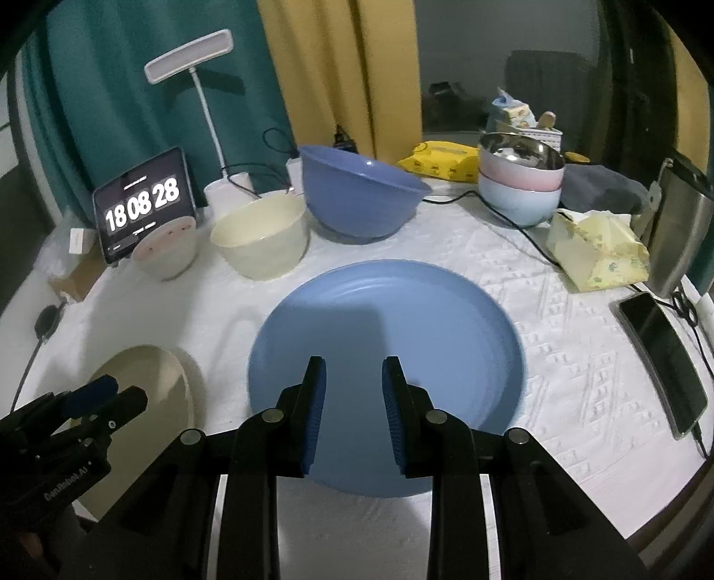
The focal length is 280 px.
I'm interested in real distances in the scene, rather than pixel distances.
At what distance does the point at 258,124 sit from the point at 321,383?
1.724 feet

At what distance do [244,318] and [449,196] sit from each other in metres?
0.342

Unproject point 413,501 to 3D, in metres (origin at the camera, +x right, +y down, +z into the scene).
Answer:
(0.036, 0.130, 0.129)

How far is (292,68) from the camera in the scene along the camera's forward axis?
331mm

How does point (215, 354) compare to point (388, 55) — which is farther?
point (388, 55)

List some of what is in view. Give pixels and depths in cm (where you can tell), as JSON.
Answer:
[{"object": "cloth-covered counter", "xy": [558, 322], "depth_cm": 20.0}, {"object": "clock display", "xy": [143, 204], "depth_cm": 41.1}, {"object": "desk lamp", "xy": [191, 61]}]

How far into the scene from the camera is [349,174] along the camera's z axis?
0.779 ft

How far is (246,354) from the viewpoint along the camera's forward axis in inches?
9.35

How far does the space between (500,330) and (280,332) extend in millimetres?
175

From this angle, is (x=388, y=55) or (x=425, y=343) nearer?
(x=425, y=343)

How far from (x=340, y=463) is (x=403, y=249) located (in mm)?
240

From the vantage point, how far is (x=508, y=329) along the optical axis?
0.595 ft

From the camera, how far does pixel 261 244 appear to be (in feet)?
0.858

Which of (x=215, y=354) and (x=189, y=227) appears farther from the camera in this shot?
(x=189, y=227)

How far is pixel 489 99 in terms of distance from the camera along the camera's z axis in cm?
54.8

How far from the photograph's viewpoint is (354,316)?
0.237 m

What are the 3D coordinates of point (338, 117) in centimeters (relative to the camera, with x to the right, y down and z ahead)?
(-2.8, -30.5, 41.3)

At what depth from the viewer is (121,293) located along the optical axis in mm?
348
